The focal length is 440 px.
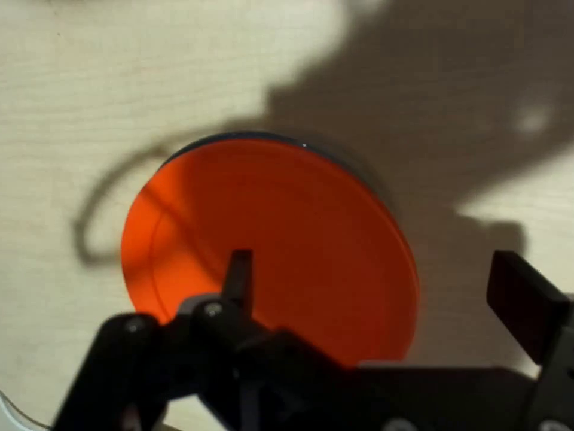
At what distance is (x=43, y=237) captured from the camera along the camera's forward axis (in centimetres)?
35.9

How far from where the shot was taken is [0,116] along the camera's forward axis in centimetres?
32.7

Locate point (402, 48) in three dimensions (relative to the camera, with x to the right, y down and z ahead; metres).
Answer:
(0.062, -0.089, 0.235)

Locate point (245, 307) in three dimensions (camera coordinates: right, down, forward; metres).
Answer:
(-0.012, 0.027, 0.130)

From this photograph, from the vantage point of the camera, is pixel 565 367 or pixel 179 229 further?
pixel 179 229

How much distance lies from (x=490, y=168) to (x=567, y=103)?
47 millimetres

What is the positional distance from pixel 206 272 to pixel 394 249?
9.4cm

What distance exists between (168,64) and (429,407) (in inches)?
9.95

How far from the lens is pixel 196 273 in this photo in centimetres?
22.4

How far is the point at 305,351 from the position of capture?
0.092 m

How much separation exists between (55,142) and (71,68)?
0.057 m

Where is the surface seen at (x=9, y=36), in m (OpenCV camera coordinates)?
(-0.189, -0.122, 0.300)

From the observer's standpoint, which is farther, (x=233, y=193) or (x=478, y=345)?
(x=478, y=345)

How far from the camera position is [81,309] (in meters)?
0.376

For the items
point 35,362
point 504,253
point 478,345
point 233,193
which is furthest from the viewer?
point 35,362

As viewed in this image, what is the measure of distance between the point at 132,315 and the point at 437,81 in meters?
0.199

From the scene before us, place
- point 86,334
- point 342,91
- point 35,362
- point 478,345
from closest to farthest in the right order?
point 342,91, point 478,345, point 86,334, point 35,362

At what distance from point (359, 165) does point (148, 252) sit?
131mm

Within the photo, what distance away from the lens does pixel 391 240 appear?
19.1cm

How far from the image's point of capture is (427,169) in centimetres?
25.4

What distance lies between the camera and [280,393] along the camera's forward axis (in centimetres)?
8.5

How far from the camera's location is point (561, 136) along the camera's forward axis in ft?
0.748

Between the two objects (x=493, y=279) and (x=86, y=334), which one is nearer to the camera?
(x=493, y=279)
